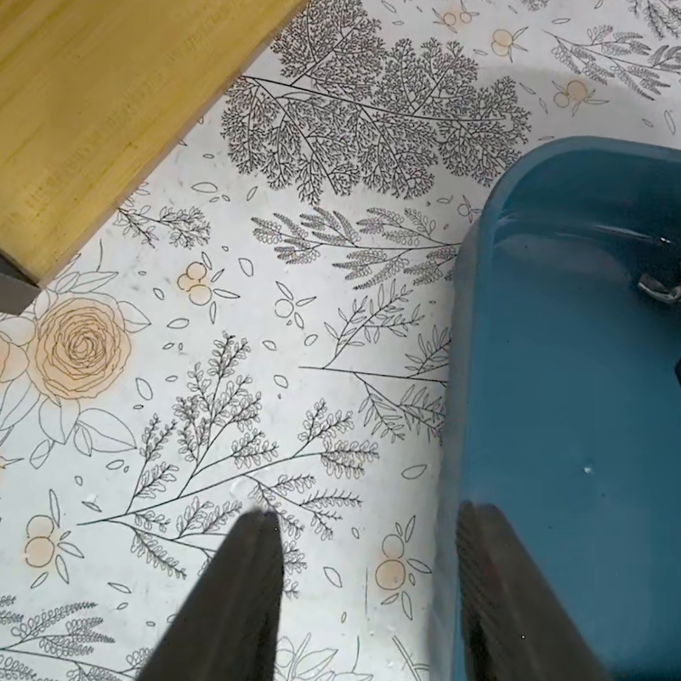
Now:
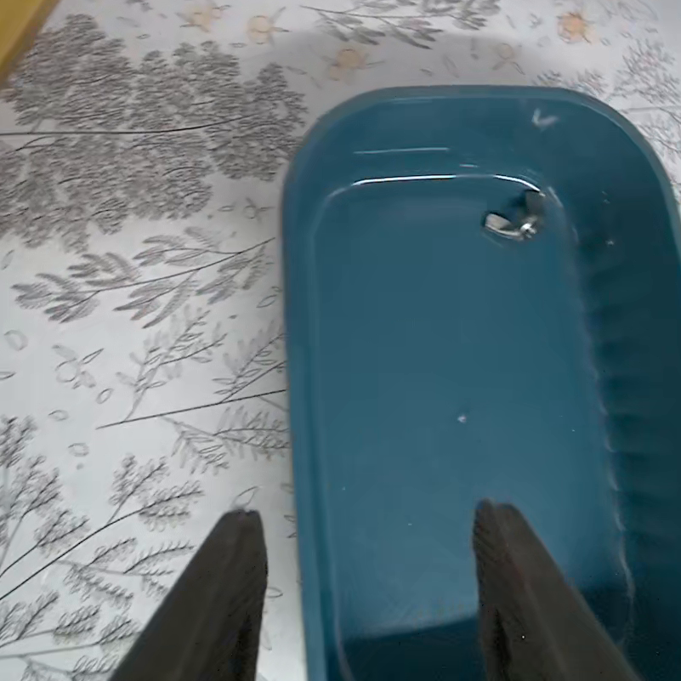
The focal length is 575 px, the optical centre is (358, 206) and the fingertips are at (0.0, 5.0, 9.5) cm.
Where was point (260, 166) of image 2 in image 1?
[480, 169]
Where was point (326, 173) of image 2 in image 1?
[523, 199]
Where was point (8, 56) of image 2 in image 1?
[288, 14]
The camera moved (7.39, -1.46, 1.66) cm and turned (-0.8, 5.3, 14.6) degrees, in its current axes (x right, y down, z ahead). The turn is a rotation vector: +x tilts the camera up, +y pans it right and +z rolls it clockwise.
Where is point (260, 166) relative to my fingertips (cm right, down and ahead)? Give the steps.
In image 1: (480, 169)
Lens distortion: small
Without the rotation = (480, 169) rotated by (0.8, -5.3, -14.6) degrees = (412, 139)
Disparity in x = 412 − 260 = 152 px
Pixels from centre = 412 − 358 = 54 px
Depth = (focal length × move right − pixels from centre × move ahead) / disparity = (575 × 7.39 − 54 × 1.66) / 152 = (4249.25 − 89.64) / 152 = 4159.61 / 152 = 27.4 cm
Right of the camera = (x − centre x) × depth / focal length = (260 − 358) × 27.4 / 575 = -4.7 cm
Down from the camera = (y − centre y) × depth / focal length = (166 − 206) × 27.4 / 575 = -1.9 cm
Offset = (right, down, depth) − fingertips = (-4.7, -1.9, 27.4) − (0.0, 5.0, 9.5) = (-4.7, -6.9, 17.9) cm
Is that point where the fingertips would close? no
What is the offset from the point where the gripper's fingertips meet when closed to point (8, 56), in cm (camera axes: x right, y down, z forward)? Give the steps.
In image 1: (288, 14)
Lens distortion: small
Without the rotation = (288, 14) rotated by (0.8, -5.3, -14.6) degrees = (185, 33)
Disparity in x = 185 − 8 = 177 px
Pixels from centre = 185 − 358 = -173 px
Depth = (focal length × move right − pixels from centre × move ahead) / disparity = (575 × 7.39 − (-173) × 1.66) / 177 = (4249.25 − (-287.18)) / 177 = 4536.43 / 177 = 25.6 cm
Right of the camera ≈ -15.6 cm
Down from the camera ≈ -6.3 cm
Offset = (right, down, depth) − fingertips = (-15.6, -6.3, 25.6) − (0.0, 5.0, 9.5) = (-15.6, -11.3, 16.1) cm
Is that point where the fingertips would close? no
